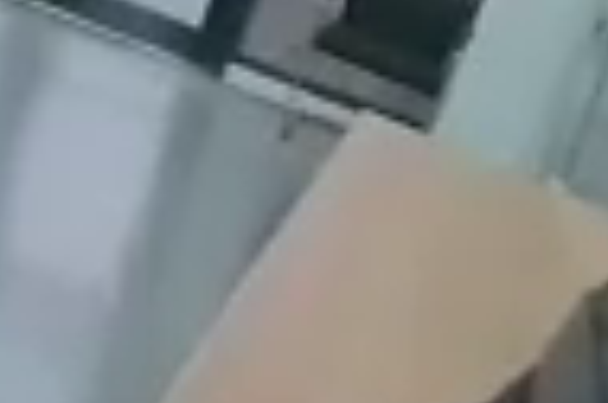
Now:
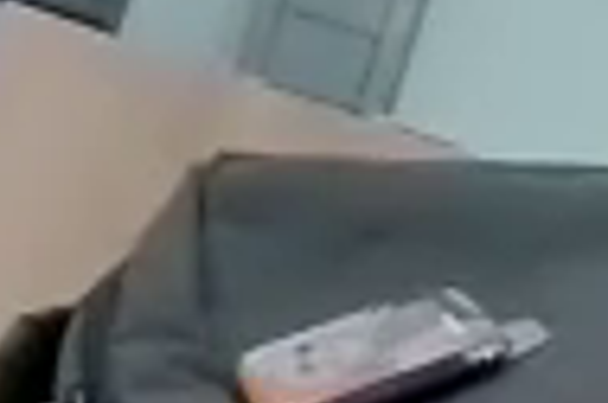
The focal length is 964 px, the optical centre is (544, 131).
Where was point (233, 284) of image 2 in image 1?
out of view
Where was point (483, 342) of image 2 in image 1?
out of view
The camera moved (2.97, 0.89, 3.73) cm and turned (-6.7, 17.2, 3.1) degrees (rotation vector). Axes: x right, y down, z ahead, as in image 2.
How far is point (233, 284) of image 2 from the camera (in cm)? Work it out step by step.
In image 1: out of view, so can't triangulate
Estimated depth ~ 28.0 cm
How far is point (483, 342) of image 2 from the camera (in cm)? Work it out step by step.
In image 1: out of view, so can't triangulate
Estimated depth ~ 25.7 cm
